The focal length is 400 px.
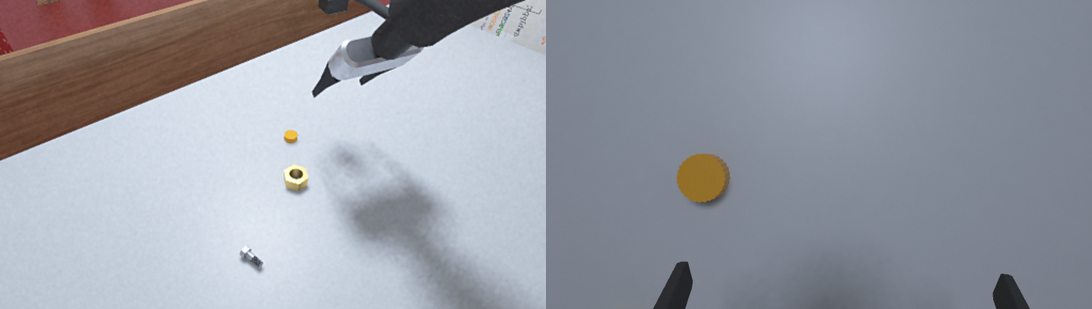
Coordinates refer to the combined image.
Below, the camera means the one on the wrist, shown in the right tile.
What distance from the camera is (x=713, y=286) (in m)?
0.239

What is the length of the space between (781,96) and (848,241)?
0.307ft

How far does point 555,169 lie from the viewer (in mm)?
240

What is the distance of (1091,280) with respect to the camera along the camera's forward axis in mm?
235

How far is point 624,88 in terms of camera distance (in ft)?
0.783

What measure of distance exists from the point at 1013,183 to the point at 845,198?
9.9 cm

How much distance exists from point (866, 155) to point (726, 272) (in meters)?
0.106

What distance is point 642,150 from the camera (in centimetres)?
23.9

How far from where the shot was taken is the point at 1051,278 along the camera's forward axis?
23.5 centimetres

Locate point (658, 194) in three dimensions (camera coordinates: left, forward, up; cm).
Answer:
(9.4, 23.9, -2.4)

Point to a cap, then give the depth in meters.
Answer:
(703, 177), 0.226 meters

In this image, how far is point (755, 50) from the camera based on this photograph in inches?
9.32

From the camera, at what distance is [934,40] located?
0.235 metres

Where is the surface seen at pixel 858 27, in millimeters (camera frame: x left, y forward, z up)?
(-23, 235, 75)

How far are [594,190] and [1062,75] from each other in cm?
28.2
